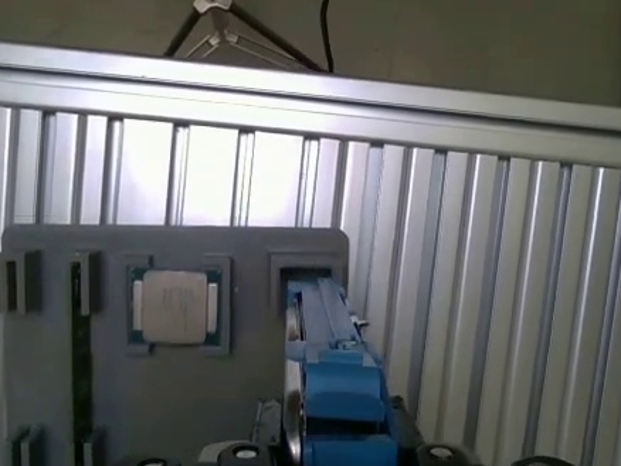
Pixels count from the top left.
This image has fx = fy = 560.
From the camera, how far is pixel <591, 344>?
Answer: Along the camera's viewing axis, pixel <591, 344> is 36 centimeters out.
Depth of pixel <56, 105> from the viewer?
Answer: Pixel <56, 105> lies at roughly 33 centimeters from the camera.
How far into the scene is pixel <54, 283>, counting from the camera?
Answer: From where the picture was taken, pixel <54, 283> is about 32 centimeters away.
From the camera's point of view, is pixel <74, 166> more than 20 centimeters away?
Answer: yes
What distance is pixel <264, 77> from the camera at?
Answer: The image puts pixel <264, 77> at a depth of 33 centimeters.
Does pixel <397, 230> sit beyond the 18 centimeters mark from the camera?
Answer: yes
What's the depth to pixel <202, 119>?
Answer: The scene depth at pixel <202, 119> is 33 centimeters.
